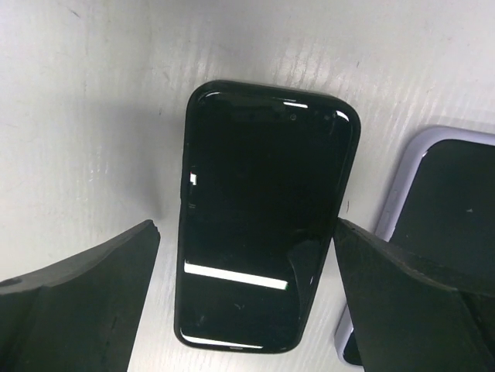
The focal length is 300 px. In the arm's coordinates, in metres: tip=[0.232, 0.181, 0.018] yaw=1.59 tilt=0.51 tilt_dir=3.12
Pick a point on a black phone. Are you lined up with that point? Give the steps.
Black phone: pixel (266, 217)
Going straight down, the gripper lands at: (245, 225)
Error right in the picture ≈ 0.011 m
Error up in the picture ≈ 0.005 m
Picture right, in the arm's axes = (cos(yaw), sin(yaw)) = (cos(1.59), sin(1.59)) = (-0.019, 1.000)
Picture up, in the arm's axes = (-sin(yaw), cos(yaw)) = (-1.000, -0.019)
Move = error right · picture right + error up · picture up = 0.011 · (-0.019, 1.000) + 0.005 · (-1.000, -0.019) = (-0.005, 0.011) m
Goal = tip + move = (0.232, 0.181) + (-0.005, 0.011) = (0.227, 0.192) m
Distance to move = √((-0.005)² + 0.011²) = 0.012 m
Lined up (within 0.02 m)? 0.012 < 0.02, so yes
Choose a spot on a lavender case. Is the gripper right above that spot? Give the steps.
Lavender case: pixel (449, 208)
Going straight down, the gripper lands at: (245, 225)
Error right in the picture ≈ 0.100 m
Error up in the picture ≈ 0.008 m
Picture right, in the arm's axes = (cos(yaw), sin(yaw)) = (cos(1.59), sin(1.59)) = (-0.019, 1.000)
Picture up, in the arm's axes = (-sin(yaw), cos(yaw)) = (-1.000, -0.019)
Move = error right · picture right + error up · picture up = 0.100 · (-0.019, 1.000) + 0.008 · (-1.000, -0.019) = (-0.010, 0.100) m
Goal = tip + move = (0.232, 0.181) + (-0.010, 0.100) = (0.222, 0.281) m
Distance to move = √((-0.010)² + 0.100²) = 0.100 m
Lined up (within 0.02 m)? 0.100 ≥ 0.02, so no
